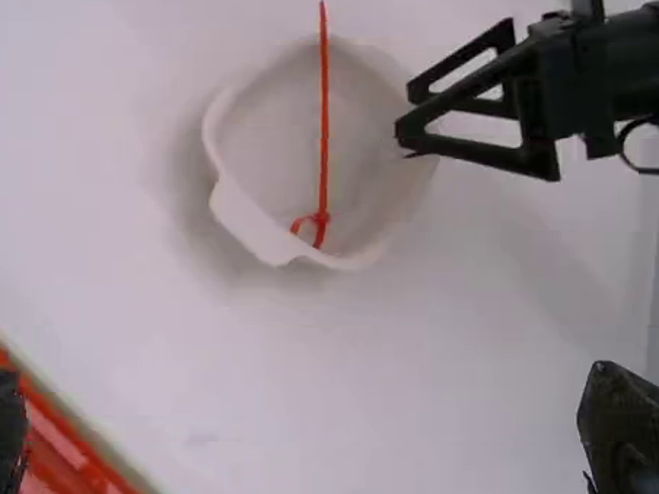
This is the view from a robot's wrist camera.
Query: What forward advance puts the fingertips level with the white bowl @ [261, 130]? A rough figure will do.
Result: Approximately 0.32 metres
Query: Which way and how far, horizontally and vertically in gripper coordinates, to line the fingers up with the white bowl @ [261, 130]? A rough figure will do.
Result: 0.03 metres left and 0.07 metres down
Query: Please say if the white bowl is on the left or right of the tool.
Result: Left
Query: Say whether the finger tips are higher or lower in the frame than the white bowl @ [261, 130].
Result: Lower
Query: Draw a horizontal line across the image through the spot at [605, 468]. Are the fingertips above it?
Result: Yes
